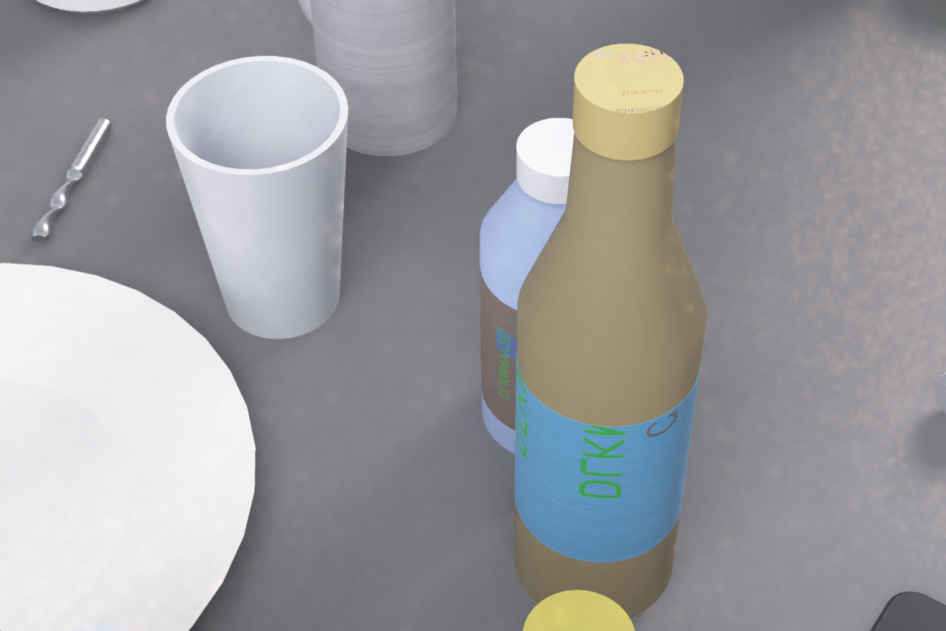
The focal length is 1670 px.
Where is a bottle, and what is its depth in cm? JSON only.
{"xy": [609, 349], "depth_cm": 50.4}
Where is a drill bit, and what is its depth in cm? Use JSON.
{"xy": [72, 177], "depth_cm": 76.8}
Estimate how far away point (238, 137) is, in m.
0.689
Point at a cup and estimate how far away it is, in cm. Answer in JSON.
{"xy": [269, 209], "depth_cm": 64.0}
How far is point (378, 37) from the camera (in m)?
0.733
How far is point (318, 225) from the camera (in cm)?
66.2
